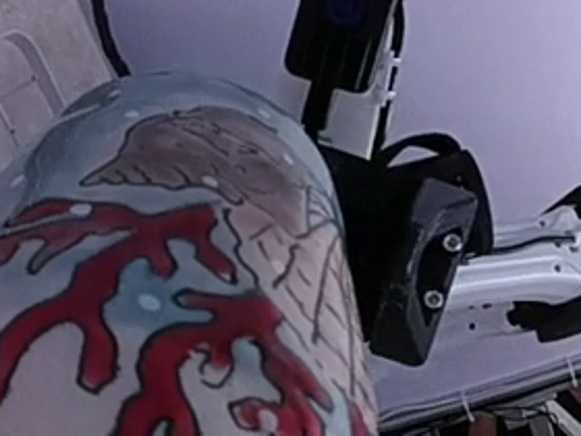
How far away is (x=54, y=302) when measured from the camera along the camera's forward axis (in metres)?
0.076

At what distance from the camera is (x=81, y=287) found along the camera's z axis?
78mm

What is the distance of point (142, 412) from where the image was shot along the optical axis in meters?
0.066

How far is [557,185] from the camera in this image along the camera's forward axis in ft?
2.748

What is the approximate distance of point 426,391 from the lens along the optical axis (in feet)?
3.235

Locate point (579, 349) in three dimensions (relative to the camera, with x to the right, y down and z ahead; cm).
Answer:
(39.0, 18.0, 93.0)

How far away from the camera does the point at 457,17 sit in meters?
0.775

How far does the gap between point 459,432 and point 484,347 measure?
24.4 cm

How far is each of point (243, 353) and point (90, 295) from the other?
0.058 feet

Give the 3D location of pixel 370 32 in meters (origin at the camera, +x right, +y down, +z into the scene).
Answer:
(0.029, -0.070, 0.268)

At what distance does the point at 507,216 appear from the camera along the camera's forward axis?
0.863 metres

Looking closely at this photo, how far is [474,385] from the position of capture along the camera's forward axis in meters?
0.973

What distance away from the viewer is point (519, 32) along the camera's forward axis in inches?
30.35

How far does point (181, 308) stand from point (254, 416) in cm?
1.5

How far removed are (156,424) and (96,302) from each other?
1.7cm

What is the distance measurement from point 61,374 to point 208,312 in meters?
0.018

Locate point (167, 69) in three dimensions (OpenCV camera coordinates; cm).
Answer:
(-14.6, -17.2, 83.9)
